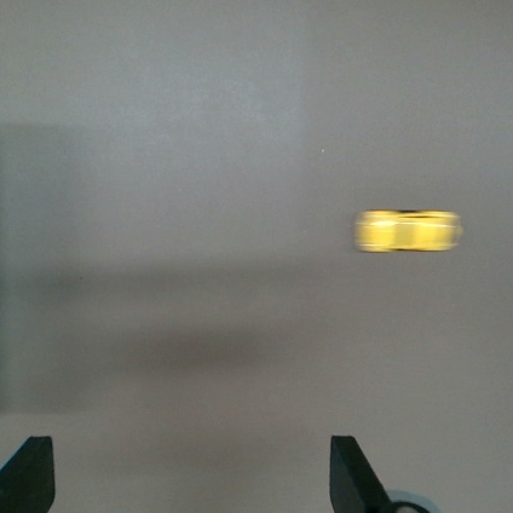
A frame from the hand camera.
Query: Drag the yellow beetle car horizontally toward the nearest side edge of the frame. Which of its sides is at the front, right or left?
Result: right
Query: Suppose a fan blew on the yellow beetle car from the side that faces away from the centre of the picture. Which way would it get pushed, right or left?
Result: left
